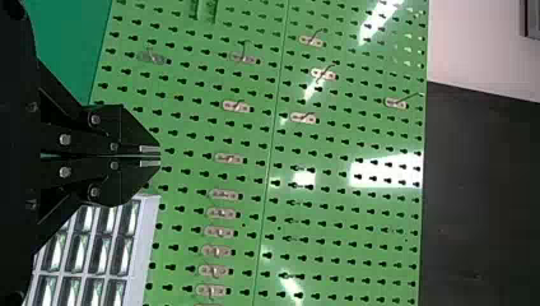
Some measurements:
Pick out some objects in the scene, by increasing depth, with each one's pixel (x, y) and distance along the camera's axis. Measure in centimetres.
1. white grid panel: [101, 256]; 54.2 cm
2. metal pegboard hook: [214, 270]; 72.1 cm
3. green metal pegboard: [289, 133]; 80.5 cm

